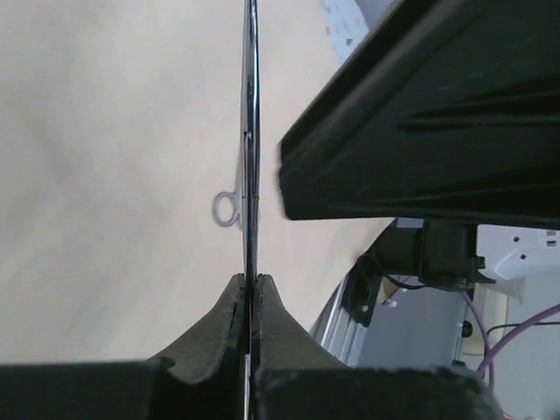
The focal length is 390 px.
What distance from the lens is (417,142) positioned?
8.6 centimetres

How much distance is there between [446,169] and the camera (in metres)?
0.09

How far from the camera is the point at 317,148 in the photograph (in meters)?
0.09

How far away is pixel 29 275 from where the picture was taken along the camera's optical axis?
201mm

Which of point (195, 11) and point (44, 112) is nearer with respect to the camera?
point (44, 112)

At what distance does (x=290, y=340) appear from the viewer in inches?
3.29

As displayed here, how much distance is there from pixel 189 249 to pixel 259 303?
18.7cm

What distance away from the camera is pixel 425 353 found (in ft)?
2.28

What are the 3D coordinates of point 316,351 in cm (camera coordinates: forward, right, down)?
(7.6, 0.7, 2.8)

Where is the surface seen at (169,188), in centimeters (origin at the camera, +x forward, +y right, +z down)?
(27.3, -7.8, -1.5)

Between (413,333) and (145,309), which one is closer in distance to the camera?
(145,309)

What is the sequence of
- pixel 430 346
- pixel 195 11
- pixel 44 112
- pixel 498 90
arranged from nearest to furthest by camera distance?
1. pixel 498 90
2. pixel 44 112
3. pixel 195 11
4. pixel 430 346

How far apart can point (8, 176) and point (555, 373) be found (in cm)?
254.5

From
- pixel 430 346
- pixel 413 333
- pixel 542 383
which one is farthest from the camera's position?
pixel 542 383

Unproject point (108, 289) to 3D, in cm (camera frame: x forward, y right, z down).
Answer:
(23.5, -10.5, 4.9)

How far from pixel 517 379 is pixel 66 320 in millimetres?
2052

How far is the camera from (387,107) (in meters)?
0.08

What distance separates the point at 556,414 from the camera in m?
1.91

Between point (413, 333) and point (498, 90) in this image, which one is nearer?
point (498, 90)

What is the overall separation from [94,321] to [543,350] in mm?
2375

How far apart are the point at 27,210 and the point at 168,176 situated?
0.306 ft

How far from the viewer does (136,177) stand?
0.25 metres
